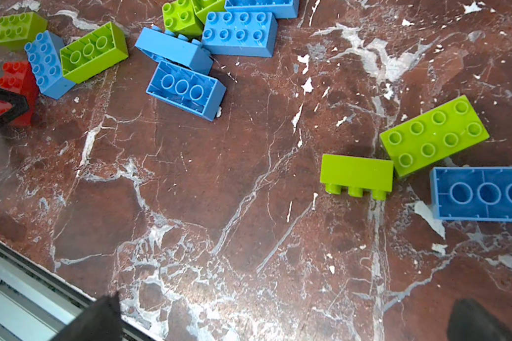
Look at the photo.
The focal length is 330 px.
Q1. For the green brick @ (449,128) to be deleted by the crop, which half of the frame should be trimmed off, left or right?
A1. right

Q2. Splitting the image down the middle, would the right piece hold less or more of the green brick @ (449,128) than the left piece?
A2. more

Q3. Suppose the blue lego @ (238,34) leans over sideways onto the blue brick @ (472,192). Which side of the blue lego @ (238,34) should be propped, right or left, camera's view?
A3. right

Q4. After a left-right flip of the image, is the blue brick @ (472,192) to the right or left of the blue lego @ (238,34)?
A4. left

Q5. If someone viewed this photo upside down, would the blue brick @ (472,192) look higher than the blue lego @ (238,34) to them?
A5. yes

